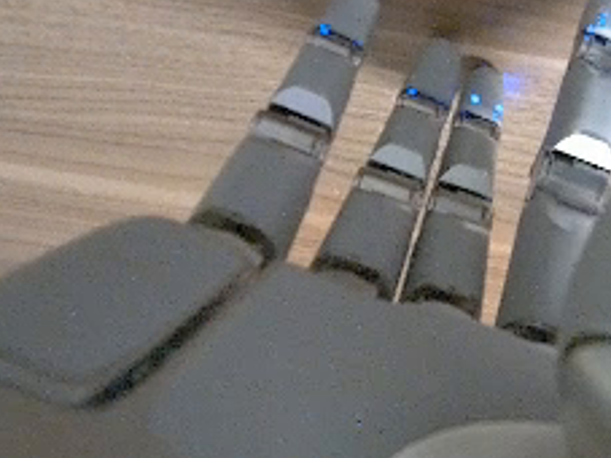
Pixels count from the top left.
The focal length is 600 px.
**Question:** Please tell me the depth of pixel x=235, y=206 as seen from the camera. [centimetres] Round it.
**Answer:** 10 cm

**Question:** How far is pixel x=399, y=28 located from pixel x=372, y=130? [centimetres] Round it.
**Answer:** 5 cm

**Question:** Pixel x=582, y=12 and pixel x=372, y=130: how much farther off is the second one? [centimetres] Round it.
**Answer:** 7 cm

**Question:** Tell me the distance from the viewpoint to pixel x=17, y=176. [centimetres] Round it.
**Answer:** 33 cm

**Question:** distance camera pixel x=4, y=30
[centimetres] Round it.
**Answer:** 25 cm

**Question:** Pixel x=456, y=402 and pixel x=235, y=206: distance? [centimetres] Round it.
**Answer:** 5 cm

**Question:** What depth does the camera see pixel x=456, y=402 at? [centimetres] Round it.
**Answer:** 6 cm

